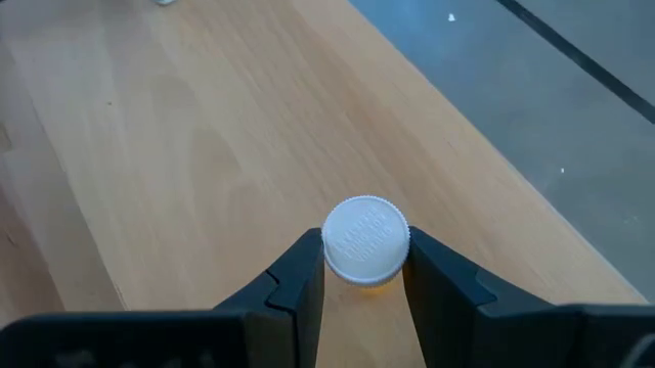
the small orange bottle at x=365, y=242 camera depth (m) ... 0.095
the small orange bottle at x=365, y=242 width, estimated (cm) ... 2.5
